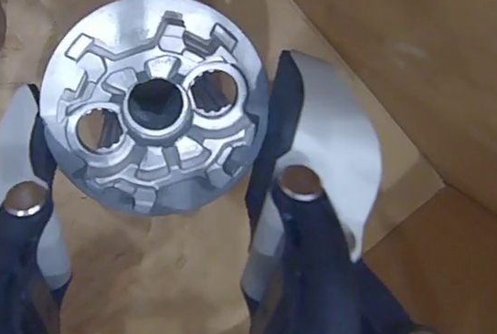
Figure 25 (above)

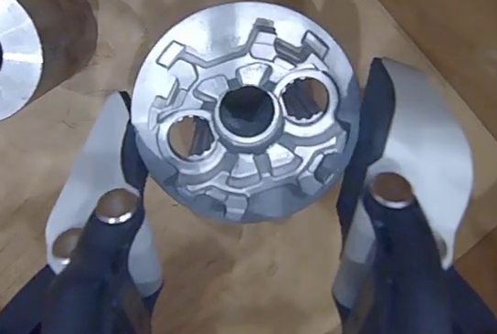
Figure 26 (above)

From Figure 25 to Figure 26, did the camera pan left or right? left
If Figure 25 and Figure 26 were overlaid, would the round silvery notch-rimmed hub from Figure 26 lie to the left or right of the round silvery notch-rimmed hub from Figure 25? right
